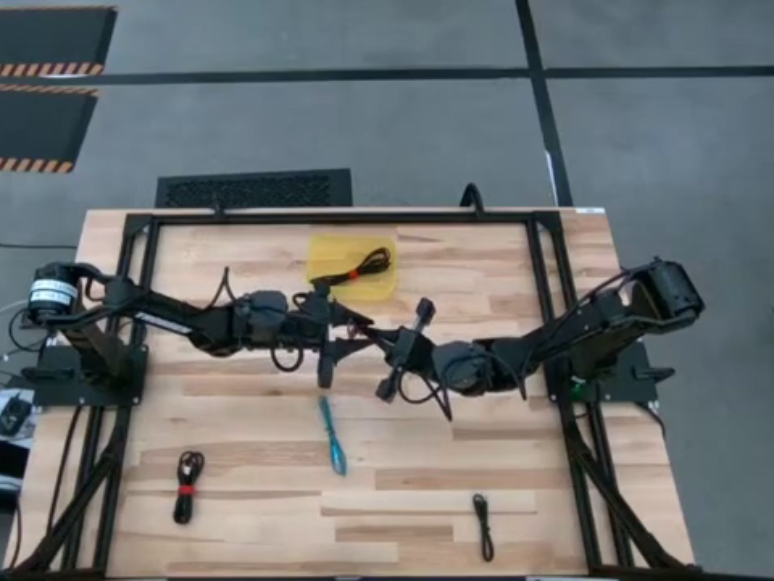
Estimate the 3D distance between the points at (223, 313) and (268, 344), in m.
0.087
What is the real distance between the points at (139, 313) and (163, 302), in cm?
4.2
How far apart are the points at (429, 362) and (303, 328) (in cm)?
20.8
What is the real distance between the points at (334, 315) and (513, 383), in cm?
30.3
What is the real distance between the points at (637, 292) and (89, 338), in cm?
81.4
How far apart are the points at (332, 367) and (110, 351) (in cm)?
40.3
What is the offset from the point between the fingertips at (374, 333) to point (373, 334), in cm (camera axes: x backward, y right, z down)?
-0.9, -0.2, 0.3
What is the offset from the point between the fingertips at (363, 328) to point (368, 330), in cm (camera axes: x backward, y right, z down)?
1.1, 0.8, 0.2
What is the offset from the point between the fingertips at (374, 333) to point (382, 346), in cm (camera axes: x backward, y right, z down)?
0.7, 1.3, 2.1
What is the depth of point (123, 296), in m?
0.693
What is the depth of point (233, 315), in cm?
83.5
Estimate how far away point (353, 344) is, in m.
0.842
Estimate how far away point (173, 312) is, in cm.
75.3
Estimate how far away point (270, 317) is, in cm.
75.4
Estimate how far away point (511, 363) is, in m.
0.776
